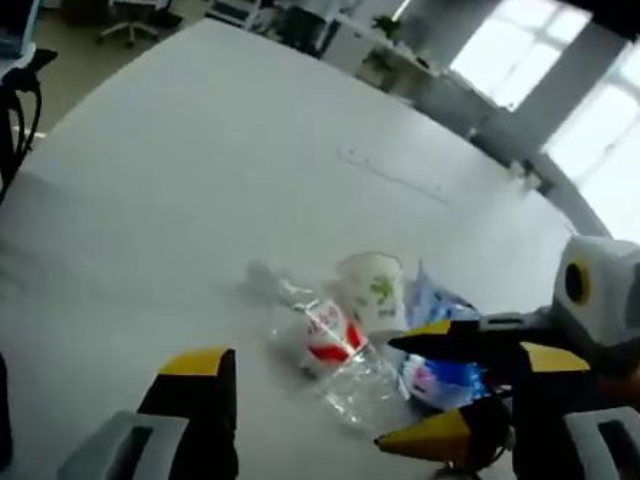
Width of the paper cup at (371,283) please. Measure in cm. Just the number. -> 6.1
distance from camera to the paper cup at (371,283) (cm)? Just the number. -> 28.7
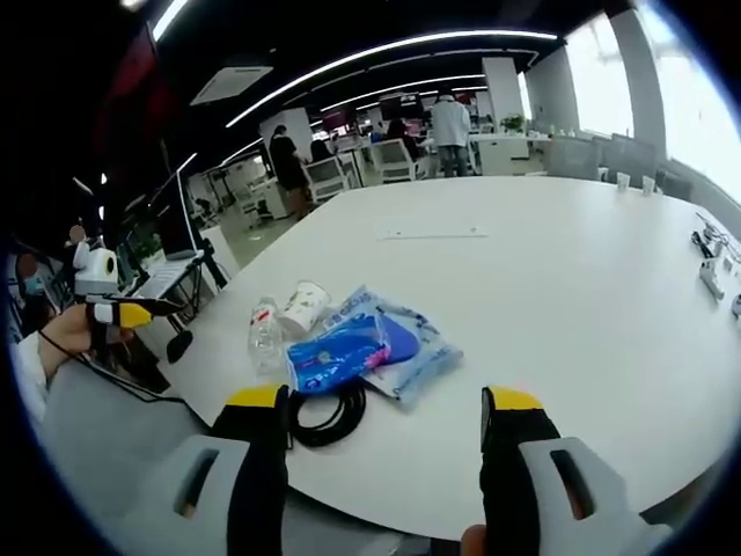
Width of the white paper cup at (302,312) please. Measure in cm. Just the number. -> 5.8
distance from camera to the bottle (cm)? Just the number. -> 36.3
